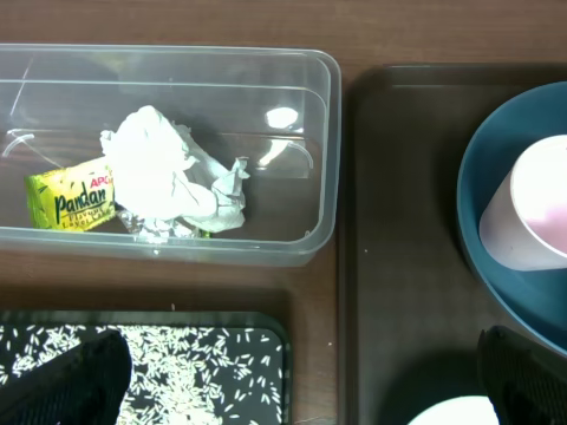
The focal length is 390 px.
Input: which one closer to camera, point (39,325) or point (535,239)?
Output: point (535,239)
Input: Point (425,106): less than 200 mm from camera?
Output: nope
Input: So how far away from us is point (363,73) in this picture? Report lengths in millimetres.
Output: 340
